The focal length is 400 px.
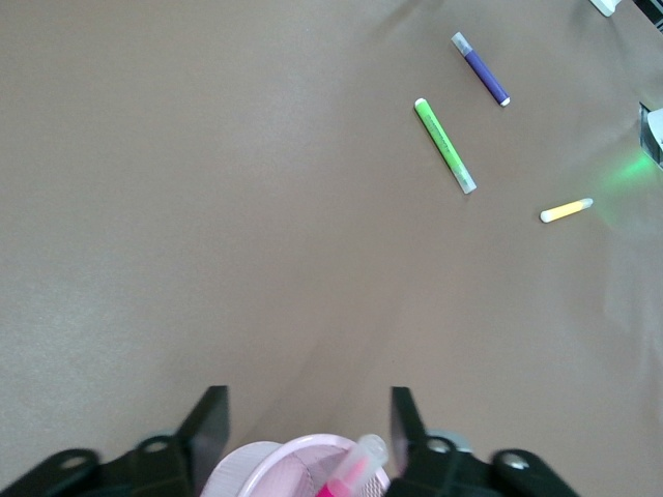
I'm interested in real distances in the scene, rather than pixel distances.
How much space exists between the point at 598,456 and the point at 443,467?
0.427m

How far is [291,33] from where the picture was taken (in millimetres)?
451

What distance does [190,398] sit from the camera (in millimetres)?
263

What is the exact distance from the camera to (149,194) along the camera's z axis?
0.304 meters

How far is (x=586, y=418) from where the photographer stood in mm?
428

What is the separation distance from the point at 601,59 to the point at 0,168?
3.581 feet

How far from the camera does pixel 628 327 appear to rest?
0.533m

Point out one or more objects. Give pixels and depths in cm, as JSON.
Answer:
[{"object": "pink cup", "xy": [258, 471], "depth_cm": 17.8}]

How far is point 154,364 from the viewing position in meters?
0.261

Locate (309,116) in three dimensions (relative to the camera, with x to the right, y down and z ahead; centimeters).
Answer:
(-2.6, -14.0, 41.2)

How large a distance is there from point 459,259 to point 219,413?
1.110ft

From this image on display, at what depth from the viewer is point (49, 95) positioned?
297 mm

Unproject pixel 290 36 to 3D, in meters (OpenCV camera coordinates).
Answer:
(-0.049, -0.243, 0.448)

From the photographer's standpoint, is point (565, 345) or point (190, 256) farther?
point (565, 345)

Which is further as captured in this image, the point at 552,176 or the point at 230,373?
the point at 552,176

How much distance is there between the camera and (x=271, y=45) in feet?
1.405

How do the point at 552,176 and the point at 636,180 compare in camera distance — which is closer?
the point at 552,176

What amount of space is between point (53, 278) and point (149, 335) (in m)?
0.070
